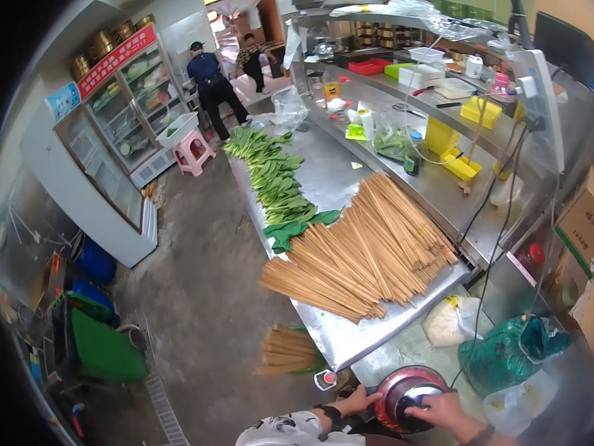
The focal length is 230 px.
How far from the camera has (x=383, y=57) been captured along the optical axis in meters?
0.89

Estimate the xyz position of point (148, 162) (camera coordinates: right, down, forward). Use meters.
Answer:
(-2.034, -0.785, 2.538)

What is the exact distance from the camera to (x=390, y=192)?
0.85 metres

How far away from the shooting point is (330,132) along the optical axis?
1284mm

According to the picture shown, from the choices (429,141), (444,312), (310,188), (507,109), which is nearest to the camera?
(444,312)

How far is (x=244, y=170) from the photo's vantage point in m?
1.28

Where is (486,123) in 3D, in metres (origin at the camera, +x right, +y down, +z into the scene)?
(0.546, -0.308, 0.461)

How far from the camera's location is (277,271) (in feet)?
2.73

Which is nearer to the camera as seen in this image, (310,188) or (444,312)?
(444,312)

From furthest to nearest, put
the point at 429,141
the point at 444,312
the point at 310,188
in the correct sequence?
the point at 310,188 → the point at 429,141 → the point at 444,312

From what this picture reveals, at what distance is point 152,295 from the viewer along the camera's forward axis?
1771 millimetres

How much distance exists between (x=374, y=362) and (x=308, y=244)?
1.669 feet

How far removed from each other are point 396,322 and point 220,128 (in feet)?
10.27

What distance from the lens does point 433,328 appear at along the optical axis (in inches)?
24.85

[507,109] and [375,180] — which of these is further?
[507,109]

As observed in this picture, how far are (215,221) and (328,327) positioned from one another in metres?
1.66

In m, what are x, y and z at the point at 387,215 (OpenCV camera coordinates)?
(0.324, -0.026, 0.779)

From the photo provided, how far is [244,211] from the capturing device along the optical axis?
6.857 feet

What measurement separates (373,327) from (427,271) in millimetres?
267

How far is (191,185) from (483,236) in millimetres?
2755

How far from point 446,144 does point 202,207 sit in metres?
2.16

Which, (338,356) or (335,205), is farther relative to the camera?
(335,205)

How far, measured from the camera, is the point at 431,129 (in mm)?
797
